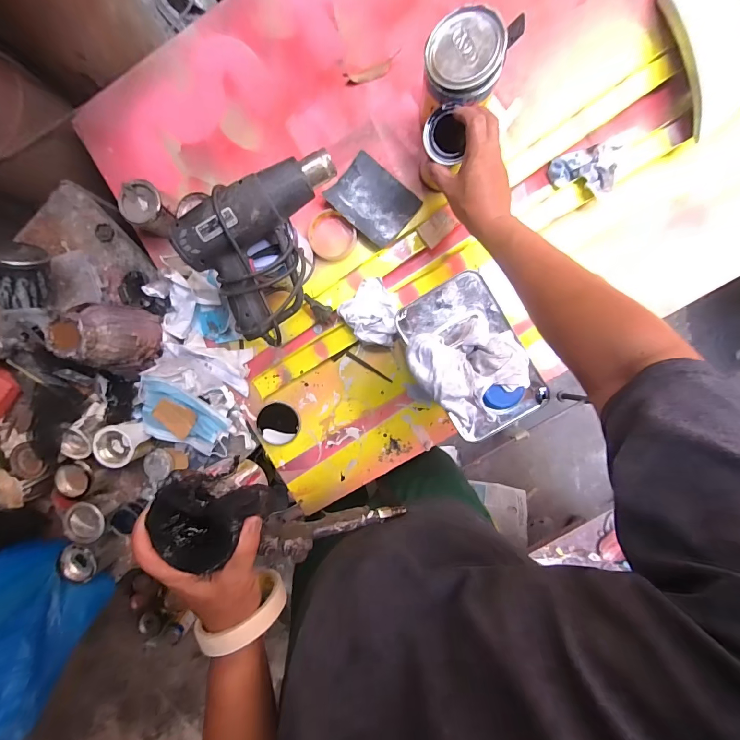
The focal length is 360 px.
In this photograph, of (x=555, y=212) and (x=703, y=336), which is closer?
(x=555, y=212)

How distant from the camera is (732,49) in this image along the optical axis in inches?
19.09

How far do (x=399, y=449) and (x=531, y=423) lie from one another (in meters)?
0.848

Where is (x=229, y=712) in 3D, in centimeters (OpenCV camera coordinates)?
(-12.5, 30.4, 31.9)

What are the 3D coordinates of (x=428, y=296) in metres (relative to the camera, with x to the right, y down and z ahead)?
(0.062, -0.078, 0.384)

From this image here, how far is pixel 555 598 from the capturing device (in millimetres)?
241

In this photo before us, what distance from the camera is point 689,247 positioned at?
0.577 m

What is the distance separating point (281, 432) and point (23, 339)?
0.454 m

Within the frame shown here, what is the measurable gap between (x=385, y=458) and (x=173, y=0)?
3.645 ft

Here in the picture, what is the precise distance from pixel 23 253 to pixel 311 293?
46.6 cm

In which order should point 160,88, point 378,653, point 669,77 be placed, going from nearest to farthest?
1. point 378,653
2. point 669,77
3. point 160,88

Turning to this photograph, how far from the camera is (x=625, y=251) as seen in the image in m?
0.597

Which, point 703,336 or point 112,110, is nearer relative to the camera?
point 112,110

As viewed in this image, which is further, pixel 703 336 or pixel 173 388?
pixel 703 336

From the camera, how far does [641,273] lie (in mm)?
598

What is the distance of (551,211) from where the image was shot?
0.596 metres

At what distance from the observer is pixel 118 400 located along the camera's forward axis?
65.4 centimetres

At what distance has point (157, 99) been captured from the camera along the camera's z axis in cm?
62.8

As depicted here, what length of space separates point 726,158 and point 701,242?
0.211 metres

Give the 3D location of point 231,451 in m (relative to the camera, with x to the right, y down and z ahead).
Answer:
(-0.266, 0.157, 0.690)

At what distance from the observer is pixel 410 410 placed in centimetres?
63.3

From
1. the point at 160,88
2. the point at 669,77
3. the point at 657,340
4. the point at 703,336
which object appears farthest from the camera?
the point at 703,336

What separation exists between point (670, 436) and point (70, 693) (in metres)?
2.433
